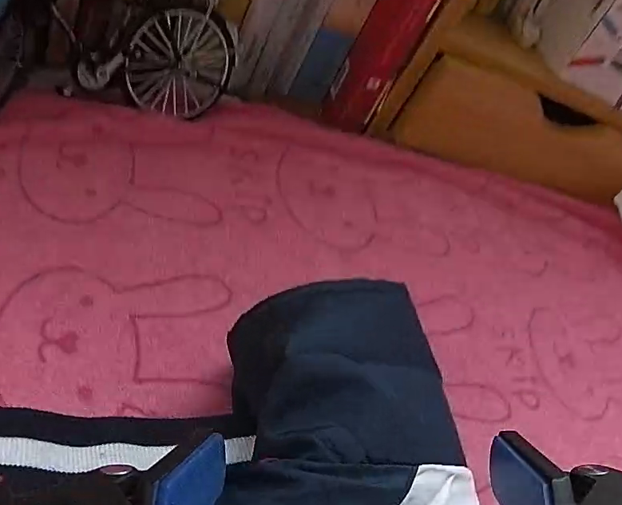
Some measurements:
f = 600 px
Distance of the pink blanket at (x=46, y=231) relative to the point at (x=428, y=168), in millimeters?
237 millimeters.
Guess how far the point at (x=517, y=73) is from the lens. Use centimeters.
35.2 centimeters.
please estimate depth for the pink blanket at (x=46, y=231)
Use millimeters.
233 millimeters.
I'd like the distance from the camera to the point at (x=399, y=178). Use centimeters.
36.1 centimeters.
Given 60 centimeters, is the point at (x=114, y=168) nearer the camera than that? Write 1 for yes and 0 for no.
1
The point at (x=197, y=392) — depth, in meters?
0.217 meters.
